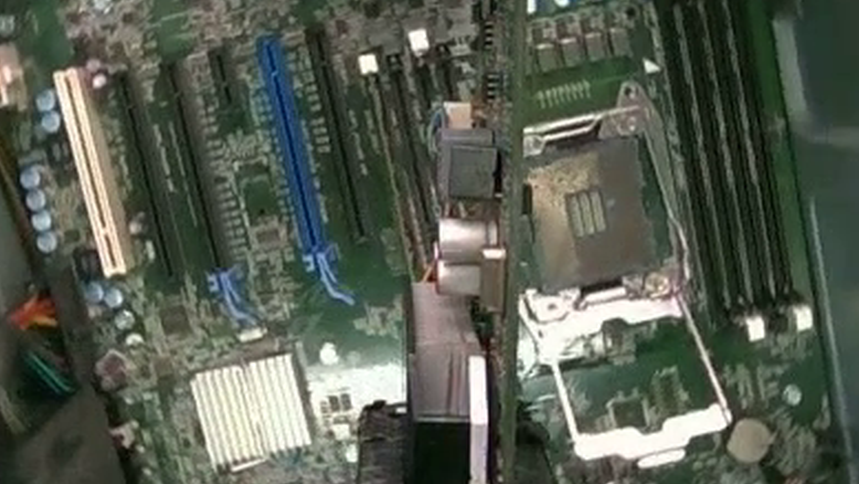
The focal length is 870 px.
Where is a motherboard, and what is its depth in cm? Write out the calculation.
Pixel: (239, 116)
Endpoints: (90, 313), (785, 133)
Apparent span = √((785 - 90)² + (313 - 133)²) = 718 px
Real span ≈ 30.2 cm
Depth = focal length × real span / apparent span = 870 × 30.2 / 718 = 36.6 cm
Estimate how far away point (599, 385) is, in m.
0.378
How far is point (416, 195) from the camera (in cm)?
36.6
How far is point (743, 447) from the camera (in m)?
0.377
